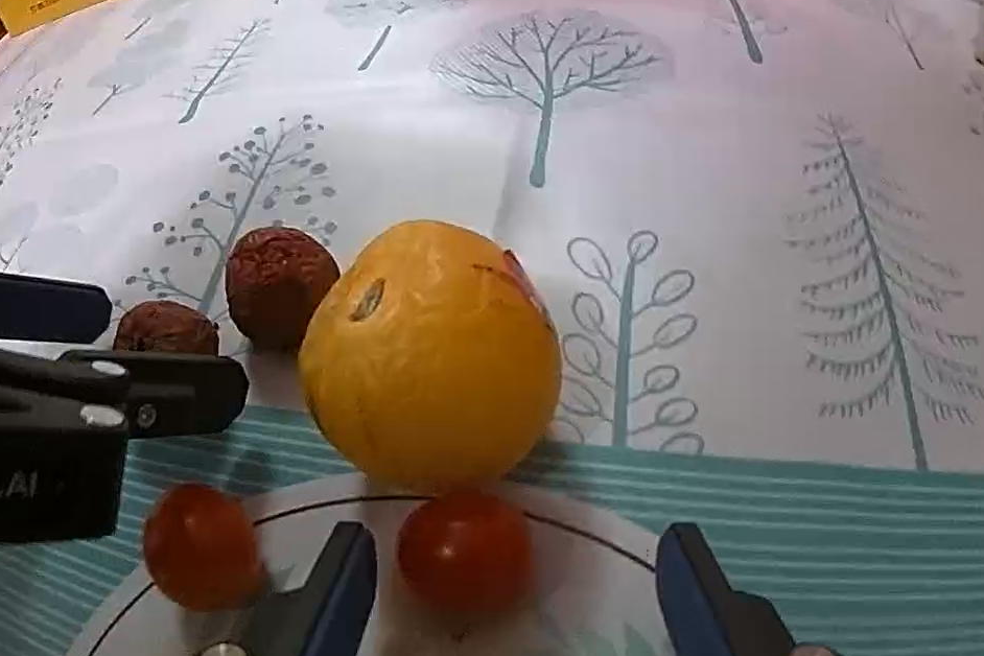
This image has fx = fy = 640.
Could a parallel gripper set to 2.5 cm close around the yellow fruit?
Answer: No.
How far does the camera sit from the yellow fruit? Use centimetres. Roughly is fine.
Answer: 11 cm.
Tell me the distance between the yellow fruit near <428, 359> and the cherry tomato near <196, 538>. Use centimetres. Roughly is fine.
Answer: 6 cm.
